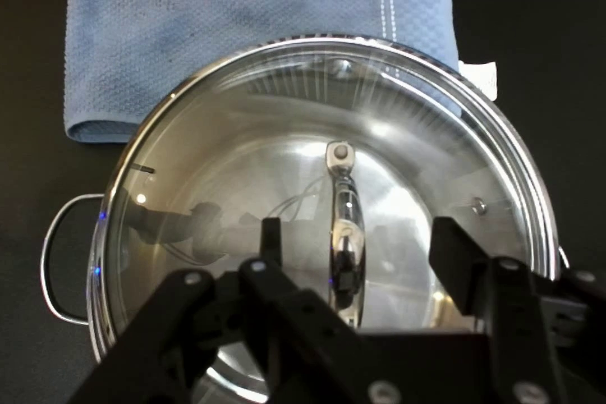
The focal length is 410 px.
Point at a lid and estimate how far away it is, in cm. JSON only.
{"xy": [368, 83], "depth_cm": 21.0}
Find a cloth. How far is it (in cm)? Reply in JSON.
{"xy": [141, 42], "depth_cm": 34.0}
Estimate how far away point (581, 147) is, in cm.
36.5
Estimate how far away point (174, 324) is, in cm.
9.7
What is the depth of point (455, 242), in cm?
14.2
